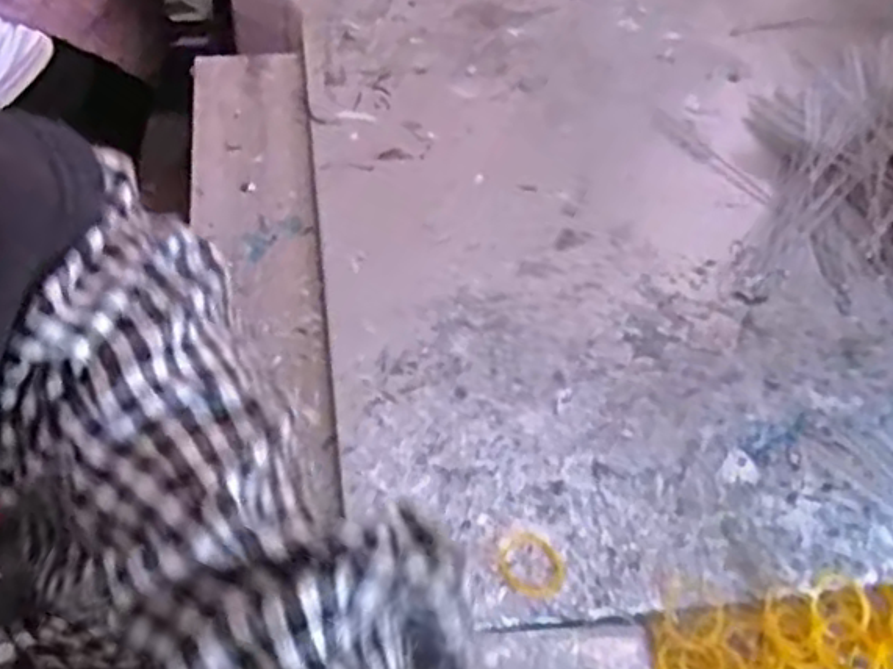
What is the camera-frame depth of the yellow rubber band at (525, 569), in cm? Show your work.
Edge pixels: (530, 529), (530, 601)
Actual span across the view ≈ 3.4 cm
Span in pixels = 601 - 529 = 72 px
Focal length ≈ 870 px
Distance = focal length · actual span / span in pixels = 870 · 3.4 / 72 = 41.1 cm
